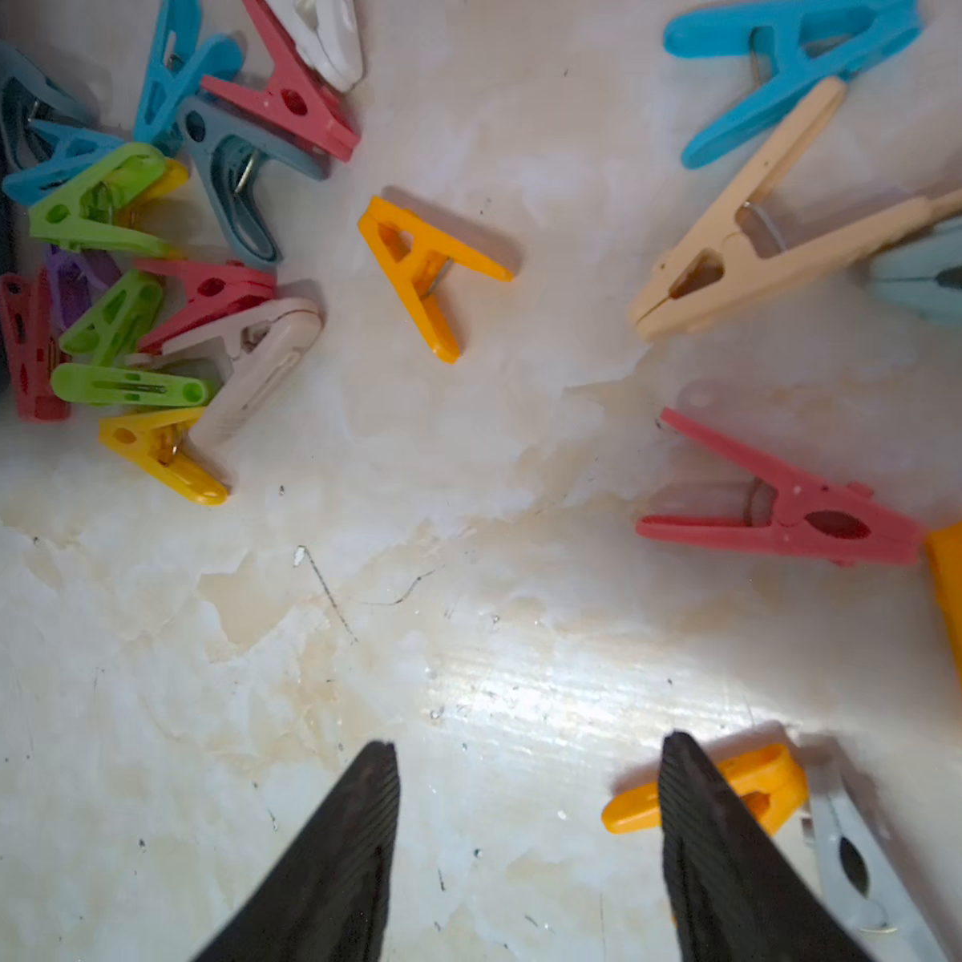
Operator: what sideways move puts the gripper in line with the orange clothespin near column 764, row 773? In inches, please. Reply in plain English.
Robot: The TCP must translate sideways to align with the orange clothespin near column 764, row 773, by 2.1in right.
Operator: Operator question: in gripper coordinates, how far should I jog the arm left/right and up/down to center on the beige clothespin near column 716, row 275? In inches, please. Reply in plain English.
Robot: To center the beige clothespin near column 716, row 275 on the tool axis, the gripper moves 1.6in right and 2.7in up.
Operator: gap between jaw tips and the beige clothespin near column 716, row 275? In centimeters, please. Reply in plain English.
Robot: The beige clothespin near column 716, row 275 sits 10.7cm from the gripper's fingertips.
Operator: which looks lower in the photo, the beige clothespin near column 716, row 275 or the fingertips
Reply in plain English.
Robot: The fingertips are lower in the photo.
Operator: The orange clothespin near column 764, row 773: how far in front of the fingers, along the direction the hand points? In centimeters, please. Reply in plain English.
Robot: The approach depth from the fingertips to the orange clothespin near column 764, row 773 is about 2.3cm.
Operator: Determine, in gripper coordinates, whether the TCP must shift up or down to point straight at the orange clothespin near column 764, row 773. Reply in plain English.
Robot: To aim directly at the orange clothespin near column 764, row 773, the end effector must shift, in its own frame, down.
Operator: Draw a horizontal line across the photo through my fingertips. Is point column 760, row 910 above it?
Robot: No.
